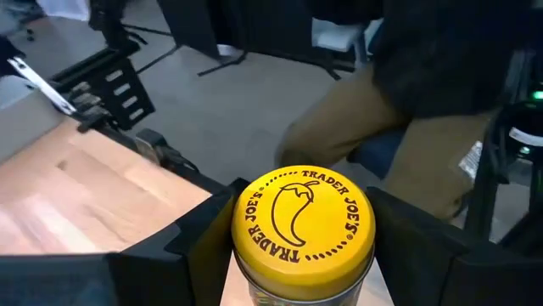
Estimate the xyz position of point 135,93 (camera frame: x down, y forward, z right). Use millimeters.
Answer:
(-180, 801, -405)

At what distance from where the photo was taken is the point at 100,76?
710 millimetres

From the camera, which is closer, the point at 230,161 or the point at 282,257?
the point at 282,257

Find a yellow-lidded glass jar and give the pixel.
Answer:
(304, 222)

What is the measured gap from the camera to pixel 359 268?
0.265 ft

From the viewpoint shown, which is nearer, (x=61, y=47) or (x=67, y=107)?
(x=67, y=107)

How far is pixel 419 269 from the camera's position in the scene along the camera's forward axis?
0.229 feet

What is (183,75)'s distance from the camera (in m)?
2.50

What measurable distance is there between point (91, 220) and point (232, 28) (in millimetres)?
2349

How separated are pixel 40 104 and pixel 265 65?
2.04 m

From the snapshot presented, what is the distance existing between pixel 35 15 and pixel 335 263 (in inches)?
219.51

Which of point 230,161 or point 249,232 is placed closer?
point 249,232

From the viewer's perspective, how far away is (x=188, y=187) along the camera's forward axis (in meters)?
0.40

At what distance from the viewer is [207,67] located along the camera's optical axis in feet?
8.35

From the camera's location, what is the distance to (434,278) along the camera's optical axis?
64mm

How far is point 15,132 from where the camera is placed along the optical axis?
50.6 centimetres

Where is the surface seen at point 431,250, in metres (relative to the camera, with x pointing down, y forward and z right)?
(0.023, 0.065, 0.038)

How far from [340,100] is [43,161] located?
0.75 meters
